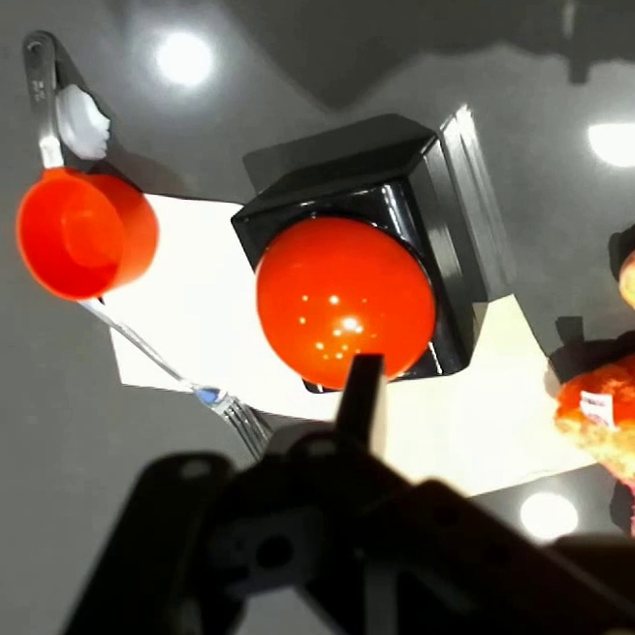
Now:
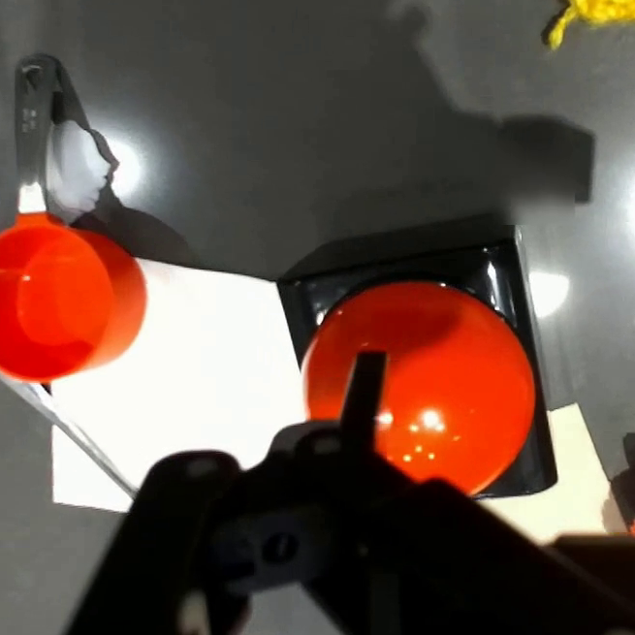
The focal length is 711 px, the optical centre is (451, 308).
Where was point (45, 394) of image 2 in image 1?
[98, 304]
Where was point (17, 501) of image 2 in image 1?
[96, 383]
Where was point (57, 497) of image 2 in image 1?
[124, 380]
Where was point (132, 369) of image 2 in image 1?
[159, 282]
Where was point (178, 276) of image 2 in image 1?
[179, 205]
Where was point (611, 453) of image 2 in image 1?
[546, 334]
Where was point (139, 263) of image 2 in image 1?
[147, 197]
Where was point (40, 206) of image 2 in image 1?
[59, 162]
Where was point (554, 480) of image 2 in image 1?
[467, 361]
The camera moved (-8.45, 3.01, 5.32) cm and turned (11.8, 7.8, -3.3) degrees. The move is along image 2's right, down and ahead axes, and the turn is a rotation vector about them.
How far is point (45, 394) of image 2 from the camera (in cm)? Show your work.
Same point in image 1: (98, 304)
Lens distortion: small
Without the rotation = (98, 304) rotated by (-11.8, -7.8, 3.3) degrees = (-44, 433)
Shift in x = -44 - 45 = -89 px
Pixels from centre = -44 - 451 = -495 px
Depth = (focal length × move right - pixels from centre × move ahead) / shift = (711 × (-8.45) - (-495) × 5.32) / (-89) = (-6007.95 - (-2633.4)) / (-89) = -3374.55 / (-89) = 37.9 cm
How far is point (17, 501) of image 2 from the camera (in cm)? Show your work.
Same point in image 1: (96, 383)
Lens distortion: small
Without the rotation = (96, 383) rotated by (-11.8, -7.8, 3.3) degrees = (-63, 523)
Shift in x = -63 - 17 = -80 px
Pixels from centre = -63 - 451 = -514 px
Depth = (focal length × move right - pixels from centre × move ahead) / shift = (711 × (-8.45) - (-514) × 5.32) / (-80) = (-6007.95 - (-2734.48)) / (-80) = -3273.47 / (-80) = 40.9 cm
